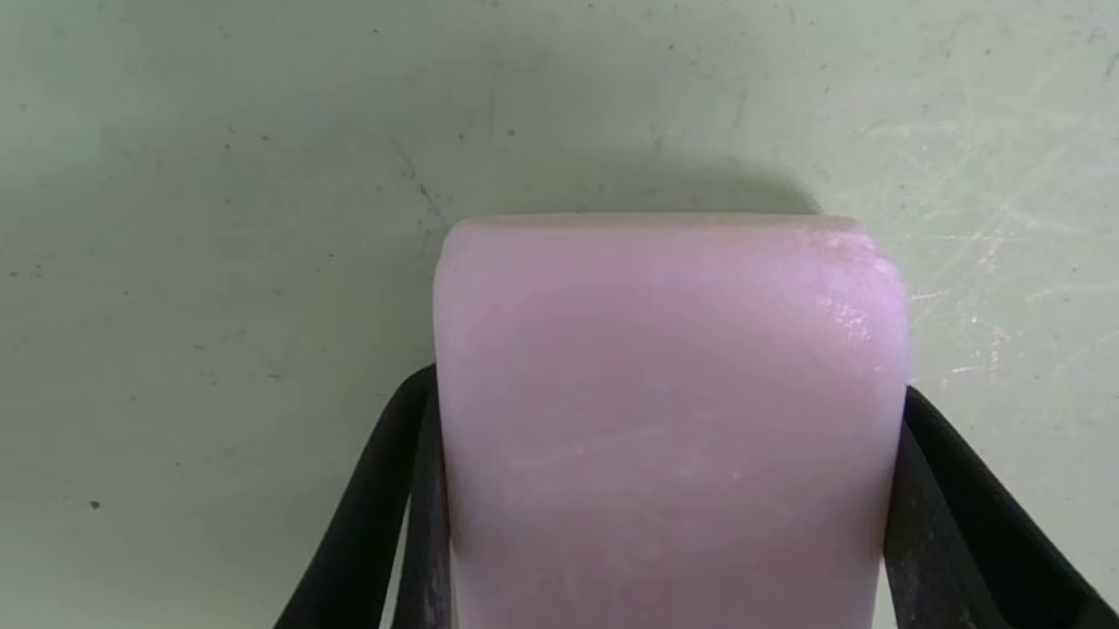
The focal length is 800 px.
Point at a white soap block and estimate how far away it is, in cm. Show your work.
Location: (674, 347)
Edge pixels: (450, 504), (886, 504)
Size in pixels = 886 - 450 = 436 px
Real size: about 5.9 cm
Depth = focal length * real size / size in pixels = 800 * 5.9 / 436 = 10.8 cm
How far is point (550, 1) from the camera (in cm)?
10.6
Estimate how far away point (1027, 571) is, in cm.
8.9
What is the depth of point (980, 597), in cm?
8.3
